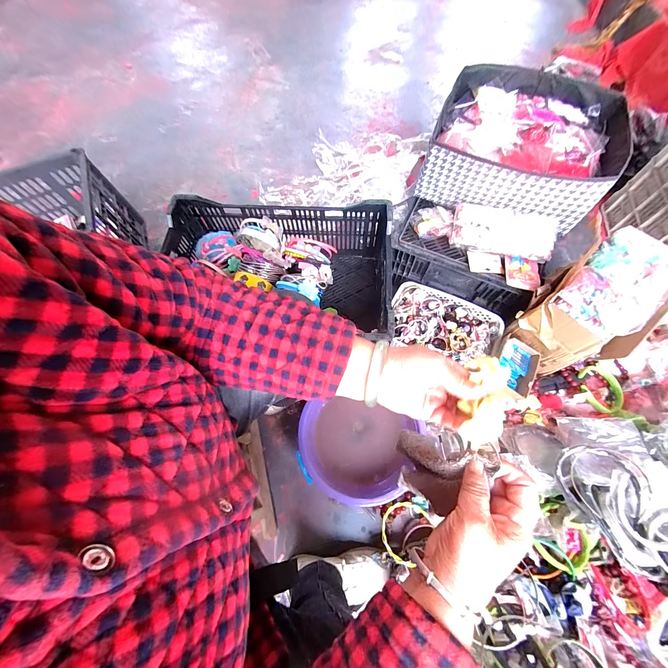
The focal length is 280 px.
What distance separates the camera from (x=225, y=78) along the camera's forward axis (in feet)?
5.025

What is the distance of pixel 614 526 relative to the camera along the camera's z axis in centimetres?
57.6

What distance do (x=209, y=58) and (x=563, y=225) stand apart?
2.163 m

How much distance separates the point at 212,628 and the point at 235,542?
0.051 m

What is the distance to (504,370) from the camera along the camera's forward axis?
10.80 inches

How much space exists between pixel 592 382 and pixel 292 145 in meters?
1.401

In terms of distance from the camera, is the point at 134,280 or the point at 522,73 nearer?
the point at 134,280

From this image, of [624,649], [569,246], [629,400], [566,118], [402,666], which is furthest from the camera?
[569,246]

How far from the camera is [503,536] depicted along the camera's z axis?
0.738ft

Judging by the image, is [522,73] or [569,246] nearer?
[522,73]

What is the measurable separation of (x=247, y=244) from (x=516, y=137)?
0.734 m

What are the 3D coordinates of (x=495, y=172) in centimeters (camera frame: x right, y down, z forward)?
(35.7, -35.8, 62.6)

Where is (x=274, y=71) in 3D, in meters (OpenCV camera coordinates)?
(-0.316, -1.399, 1.505)

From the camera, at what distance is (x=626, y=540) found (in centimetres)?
56.6

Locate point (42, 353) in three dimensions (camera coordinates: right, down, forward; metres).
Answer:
(-0.145, 0.010, 0.140)

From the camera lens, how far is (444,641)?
203mm

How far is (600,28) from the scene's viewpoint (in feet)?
4.423

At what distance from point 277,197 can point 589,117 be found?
927mm

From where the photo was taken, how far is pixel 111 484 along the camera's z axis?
0.156 m

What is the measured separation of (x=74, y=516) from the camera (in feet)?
0.451

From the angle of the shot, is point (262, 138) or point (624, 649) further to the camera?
point (262, 138)

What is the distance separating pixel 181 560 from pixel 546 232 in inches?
34.12

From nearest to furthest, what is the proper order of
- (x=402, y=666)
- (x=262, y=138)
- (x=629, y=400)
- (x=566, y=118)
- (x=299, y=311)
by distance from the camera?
(x=402, y=666) → (x=299, y=311) → (x=566, y=118) → (x=629, y=400) → (x=262, y=138)
